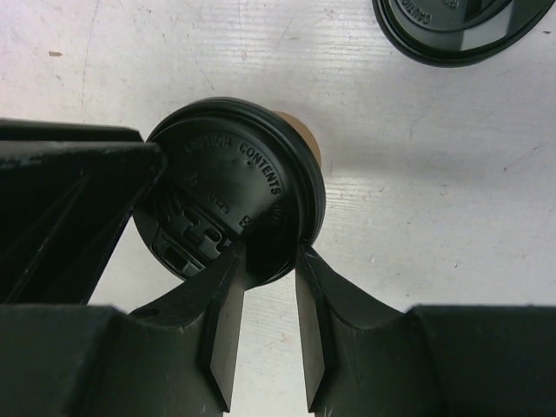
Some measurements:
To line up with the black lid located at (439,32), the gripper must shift right.
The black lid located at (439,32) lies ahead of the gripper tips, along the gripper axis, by 0.096 m.
